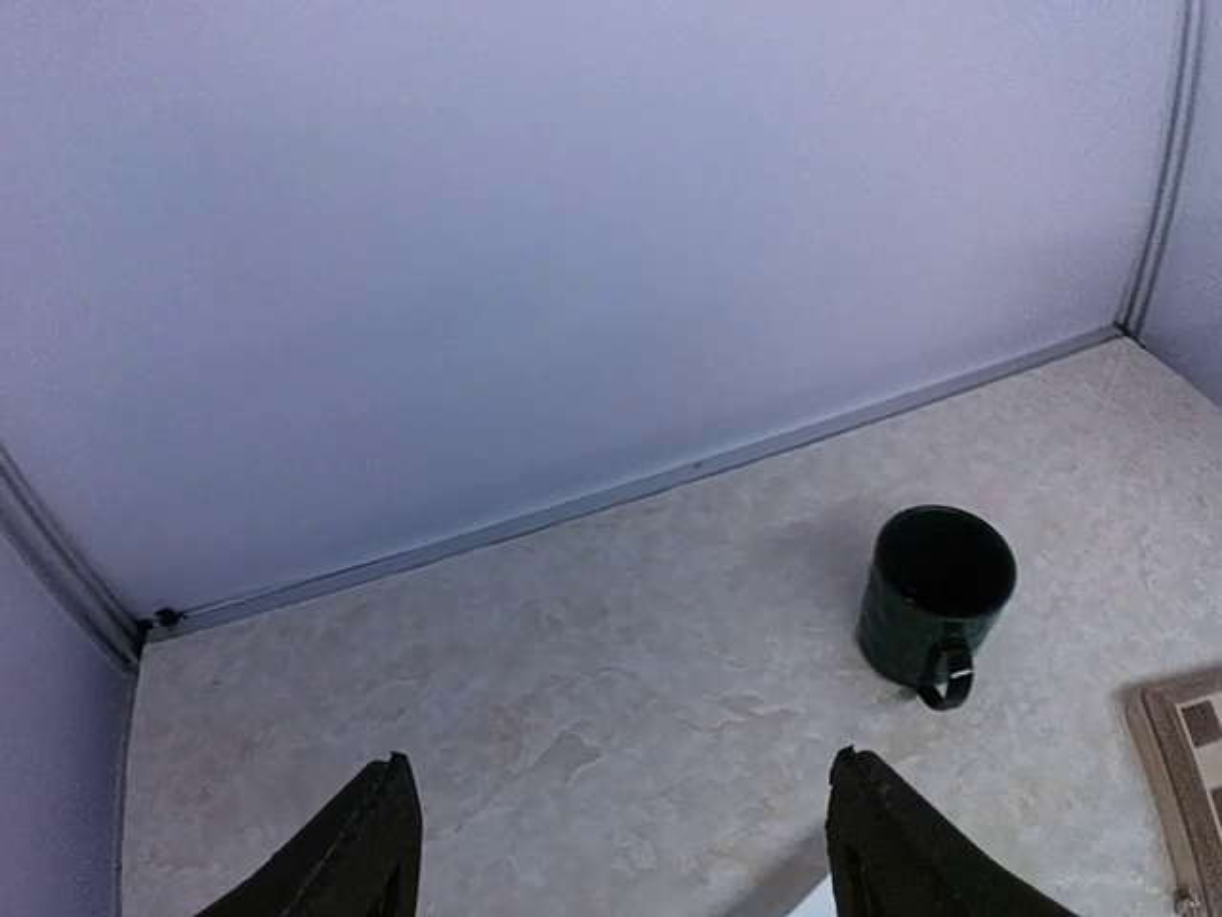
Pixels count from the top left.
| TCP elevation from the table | 11.1 in |
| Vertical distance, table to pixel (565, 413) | 3.3 in |
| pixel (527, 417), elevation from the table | 3.5 in |
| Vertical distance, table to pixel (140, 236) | 12.0 in |
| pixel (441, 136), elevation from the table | 11.9 in |
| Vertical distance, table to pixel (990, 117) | 10.5 in |
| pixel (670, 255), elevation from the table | 7.5 in |
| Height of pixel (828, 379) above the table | 1.5 in |
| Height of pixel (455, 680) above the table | 0.0 in |
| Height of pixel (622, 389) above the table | 3.5 in |
